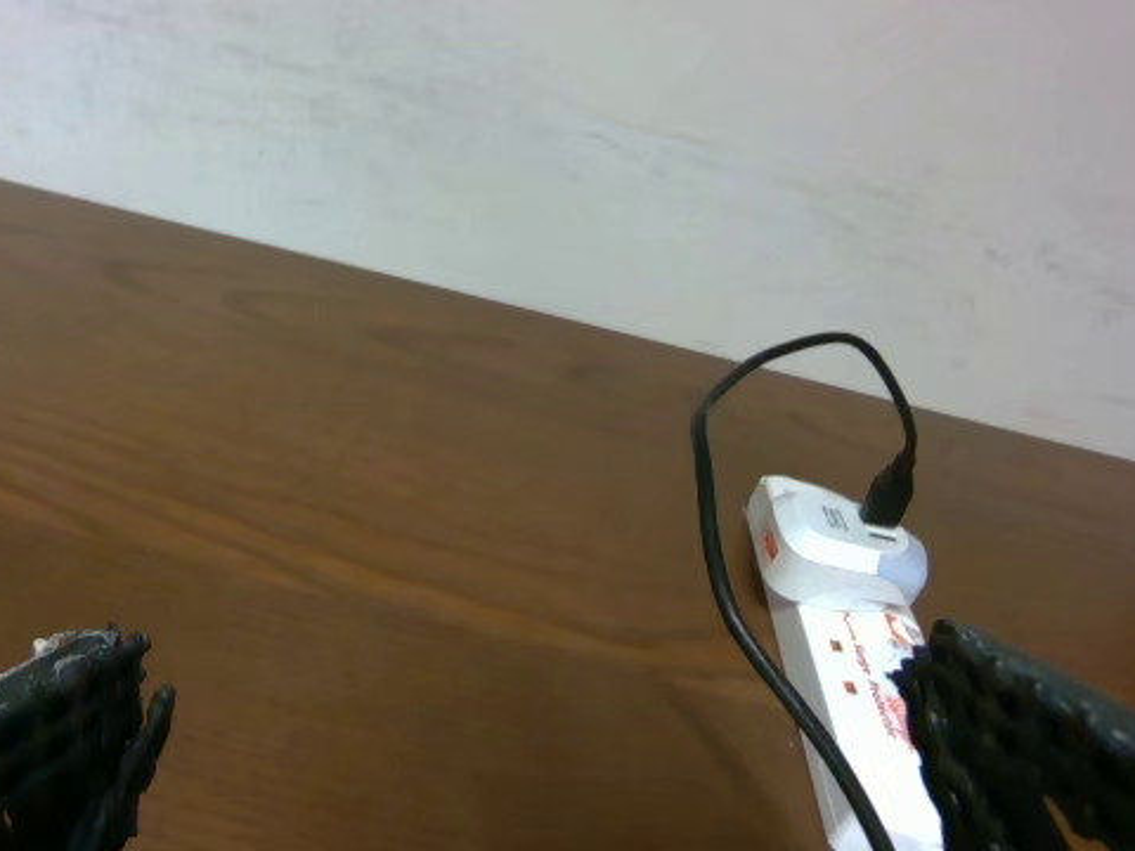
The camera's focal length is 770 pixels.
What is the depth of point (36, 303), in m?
0.466
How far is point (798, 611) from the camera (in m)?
0.332
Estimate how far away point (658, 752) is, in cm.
28.2
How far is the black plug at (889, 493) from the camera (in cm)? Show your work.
Physical size ≈ 3.3 cm
Edge pixels: (876, 525), (905, 458)
Apparent size = √((905 - 876)² + (525 - 458)²) = 73 px
Distance from the camera = focal length × physical size / apparent size = 770 × 3.3 / 73 = 34.8 cm
